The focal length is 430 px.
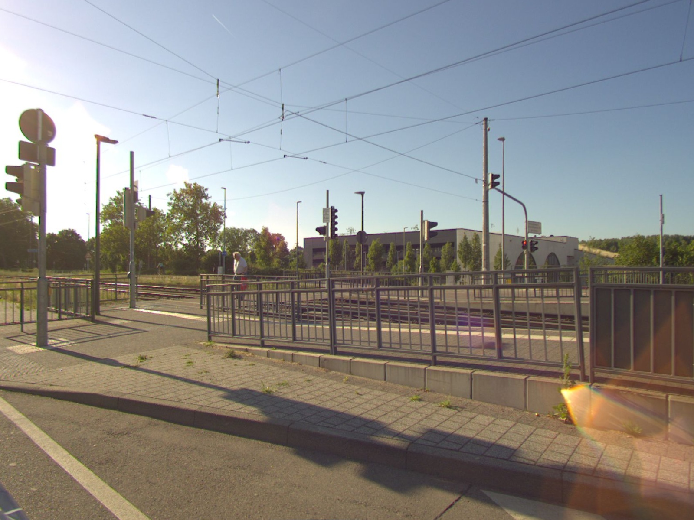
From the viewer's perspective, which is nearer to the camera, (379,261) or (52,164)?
(52,164)

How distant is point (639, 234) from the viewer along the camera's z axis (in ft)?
101

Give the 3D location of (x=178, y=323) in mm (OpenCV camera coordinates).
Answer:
(-3766, 1391, 9441)

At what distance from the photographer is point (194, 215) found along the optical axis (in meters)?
51.6

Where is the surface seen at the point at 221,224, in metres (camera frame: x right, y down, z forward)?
(-16.00, -4.37, 54.20)

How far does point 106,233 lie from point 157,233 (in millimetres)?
8035

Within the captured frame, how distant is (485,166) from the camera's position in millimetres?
31698

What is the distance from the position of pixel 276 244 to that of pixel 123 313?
167 ft

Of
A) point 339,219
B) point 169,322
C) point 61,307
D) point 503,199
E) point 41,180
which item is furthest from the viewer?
point 503,199

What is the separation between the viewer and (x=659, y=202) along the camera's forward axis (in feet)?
42.9

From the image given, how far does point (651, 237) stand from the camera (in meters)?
30.3

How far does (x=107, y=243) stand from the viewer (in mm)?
65375

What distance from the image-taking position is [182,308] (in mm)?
12301

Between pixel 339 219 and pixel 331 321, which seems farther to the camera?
pixel 339 219

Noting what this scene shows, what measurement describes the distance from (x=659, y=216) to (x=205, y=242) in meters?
50.8

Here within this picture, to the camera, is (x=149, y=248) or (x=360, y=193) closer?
(x=360, y=193)

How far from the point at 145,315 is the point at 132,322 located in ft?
3.04

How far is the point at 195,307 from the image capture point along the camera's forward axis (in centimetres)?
1246

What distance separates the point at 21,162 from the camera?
6.85 m

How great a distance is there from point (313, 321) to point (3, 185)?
22.0 ft

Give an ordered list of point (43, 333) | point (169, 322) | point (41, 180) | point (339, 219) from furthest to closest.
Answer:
point (339, 219) → point (169, 322) → point (43, 333) → point (41, 180)

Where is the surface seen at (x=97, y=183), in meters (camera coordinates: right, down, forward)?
(-6.52, -1.94, 10.93)

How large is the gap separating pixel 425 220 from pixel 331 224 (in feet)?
13.8
